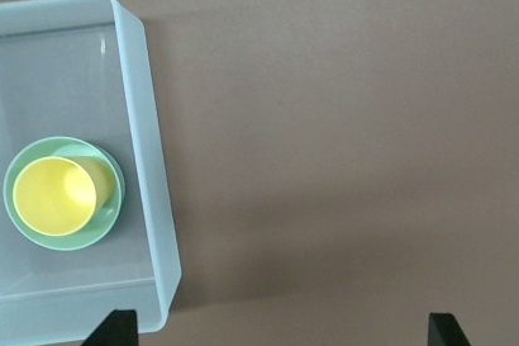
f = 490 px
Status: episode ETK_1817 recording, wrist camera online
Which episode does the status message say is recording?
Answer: ETK_1817
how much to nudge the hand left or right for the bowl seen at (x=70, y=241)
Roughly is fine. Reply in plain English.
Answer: The side offset from the fingertips to the bowl seen at (x=70, y=241) works out to 25 centimetres to the left.
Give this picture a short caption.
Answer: Yellow cup and green dish in a blue tray
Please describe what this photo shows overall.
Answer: A pale blue tray sits at the left on a plain brownish-grey surface, holding a yellow cup on a mint-green dish. The rest of the surface is empty apart from soft shadows. Two dark gripper tips show at the bottom edge.
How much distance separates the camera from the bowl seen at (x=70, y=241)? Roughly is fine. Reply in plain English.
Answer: Looking through the camera, the bowl seen at (x=70, y=241) is about 51 centimetres away.
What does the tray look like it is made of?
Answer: It looks like it is made of plastic.
